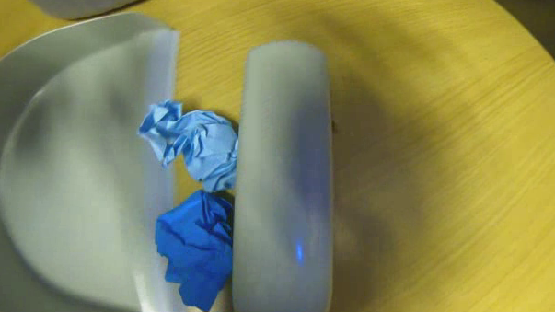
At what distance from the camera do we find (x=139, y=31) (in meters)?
0.173

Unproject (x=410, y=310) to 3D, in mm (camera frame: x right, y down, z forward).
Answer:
(77, 95, 132)

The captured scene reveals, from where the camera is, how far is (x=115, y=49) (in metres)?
0.173

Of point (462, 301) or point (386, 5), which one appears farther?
point (386, 5)

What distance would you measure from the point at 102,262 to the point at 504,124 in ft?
0.924

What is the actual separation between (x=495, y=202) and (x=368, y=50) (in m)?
0.134

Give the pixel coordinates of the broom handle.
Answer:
[281,210]

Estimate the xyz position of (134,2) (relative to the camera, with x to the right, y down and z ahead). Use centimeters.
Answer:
(-11.0, -14.6, 18.4)

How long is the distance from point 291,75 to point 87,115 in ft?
0.447

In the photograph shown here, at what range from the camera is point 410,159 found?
0.153 metres

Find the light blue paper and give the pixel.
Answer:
(199,142)

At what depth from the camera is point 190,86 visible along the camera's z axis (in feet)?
0.535

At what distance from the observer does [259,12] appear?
17.6 cm

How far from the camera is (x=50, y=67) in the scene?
16.3 centimetres

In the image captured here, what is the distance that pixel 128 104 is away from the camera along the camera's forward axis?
0.162 meters

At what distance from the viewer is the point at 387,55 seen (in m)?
0.169

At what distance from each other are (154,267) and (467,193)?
18.8cm
